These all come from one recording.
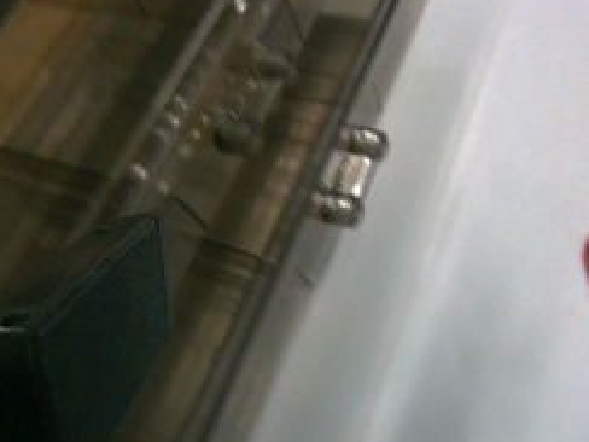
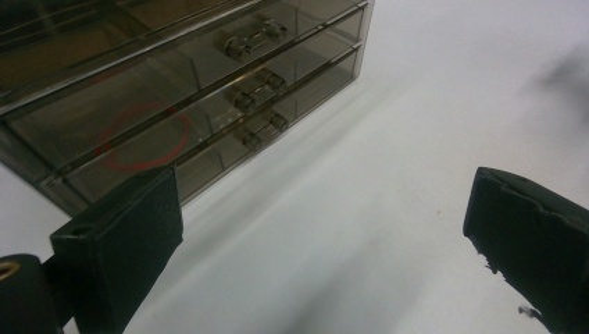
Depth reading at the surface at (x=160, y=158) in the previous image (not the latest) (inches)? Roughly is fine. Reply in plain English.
The distance from the camera to the surface at (x=160, y=158) in the previous image (not the latest) comes out to 5in.
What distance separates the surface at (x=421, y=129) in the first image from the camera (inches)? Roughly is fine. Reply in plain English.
The distance from the camera to the surface at (x=421, y=129) in the first image comes out to 9in.
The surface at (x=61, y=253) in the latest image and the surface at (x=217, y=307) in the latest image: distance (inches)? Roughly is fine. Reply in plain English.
The real-world distance between the surface at (x=61, y=253) in the latest image and the surface at (x=217, y=307) in the latest image is approximately 5in.
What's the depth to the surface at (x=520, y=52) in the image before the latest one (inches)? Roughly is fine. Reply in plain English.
Seen from the camera, the surface at (x=520, y=52) in the image before the latest one lies at a depth of 9in.
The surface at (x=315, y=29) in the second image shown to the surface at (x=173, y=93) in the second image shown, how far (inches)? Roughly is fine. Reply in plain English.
The direct distance between the surface at (x=315, y=29) in the second image shown and the surface at (x=173, y=93) in the second image shown works out to 4in.
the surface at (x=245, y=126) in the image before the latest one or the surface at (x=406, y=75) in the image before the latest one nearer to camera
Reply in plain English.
For the surface at (x=245, y=126) in the image before the latest one versus the surface at (x=406, y=75) in the image before the latest one, closer to the camera is the surface at (x=245, y=126) in the image before the latest one.
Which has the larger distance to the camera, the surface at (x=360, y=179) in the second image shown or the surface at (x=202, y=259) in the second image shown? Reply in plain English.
Out of the surface at (x=360, y=179) in the second image shown and the surface at (x=202, y=259) in the second image shown, the one further from the camera is the surface at (x=360, y=179) in the second image shown.
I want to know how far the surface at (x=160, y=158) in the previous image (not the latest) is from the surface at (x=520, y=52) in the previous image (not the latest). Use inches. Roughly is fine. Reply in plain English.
Between the surface at (x=160, y=158) in the previous image (not the latest) and the surface at (x=520, y=52) in the previous image (not the latest), the distance is 7in.
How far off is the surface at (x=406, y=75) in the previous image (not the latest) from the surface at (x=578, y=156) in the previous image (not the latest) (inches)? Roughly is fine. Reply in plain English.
The straight-line distance between the surface at (x=578, y=156) in the previous image (not the latest) and the surface at (x=406, y=75) in the previous image (not the latest) is 3in.
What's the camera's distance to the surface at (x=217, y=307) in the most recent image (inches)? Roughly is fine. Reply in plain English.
Measured from the camera, the surface at (x=217, y=307) in the most recent image is 6in away.
